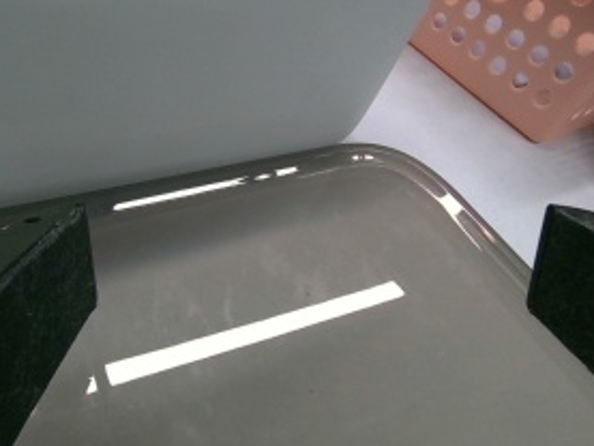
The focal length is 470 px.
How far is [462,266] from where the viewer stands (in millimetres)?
175

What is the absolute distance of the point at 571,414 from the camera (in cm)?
14.8

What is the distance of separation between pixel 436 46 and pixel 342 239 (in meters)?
0.175

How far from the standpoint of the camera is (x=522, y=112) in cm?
25.7

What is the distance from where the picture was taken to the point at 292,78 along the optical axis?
145 mm

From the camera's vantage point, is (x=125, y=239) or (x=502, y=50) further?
(x=502, y=50)

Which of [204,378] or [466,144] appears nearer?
[204,378]

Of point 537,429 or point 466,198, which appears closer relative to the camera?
point 537,429

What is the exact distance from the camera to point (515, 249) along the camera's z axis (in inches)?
7.76

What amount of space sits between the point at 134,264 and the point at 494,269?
5.09 inches

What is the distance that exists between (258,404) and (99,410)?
39mm

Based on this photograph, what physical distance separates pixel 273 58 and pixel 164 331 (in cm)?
8.2

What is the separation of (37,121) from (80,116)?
0.010 meters

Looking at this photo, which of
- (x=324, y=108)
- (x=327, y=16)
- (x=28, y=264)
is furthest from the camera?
(x=324, y=108)

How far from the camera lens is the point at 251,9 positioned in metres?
0.114

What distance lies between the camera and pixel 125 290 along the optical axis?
0.414 feet

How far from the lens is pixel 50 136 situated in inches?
4.43

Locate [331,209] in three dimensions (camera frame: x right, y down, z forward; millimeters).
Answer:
(12, -5, 173)

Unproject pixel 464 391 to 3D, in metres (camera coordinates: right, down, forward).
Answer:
(0.049, 0.050, 0.142)

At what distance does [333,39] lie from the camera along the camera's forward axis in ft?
0.462

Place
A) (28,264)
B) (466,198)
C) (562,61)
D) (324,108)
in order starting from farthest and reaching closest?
(562,61) → (466,198) → (324,108) → (28,264)

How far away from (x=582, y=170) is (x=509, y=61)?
70 millimetres

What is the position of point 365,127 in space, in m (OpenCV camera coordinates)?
(0.032, -0.045, 0.221)
